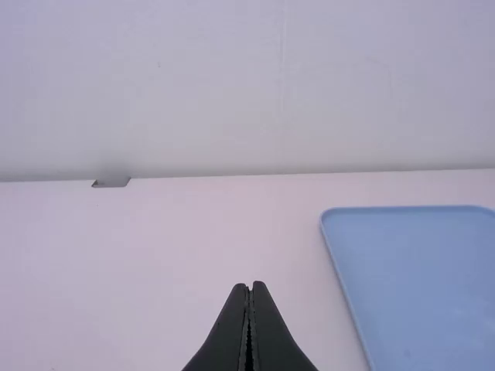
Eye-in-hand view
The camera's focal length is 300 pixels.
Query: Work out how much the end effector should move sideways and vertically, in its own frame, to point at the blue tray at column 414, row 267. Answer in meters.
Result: 0.20 meters to the right / 0.17 meters down.
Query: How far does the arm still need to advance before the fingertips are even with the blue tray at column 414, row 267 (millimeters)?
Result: 220 millimeters.
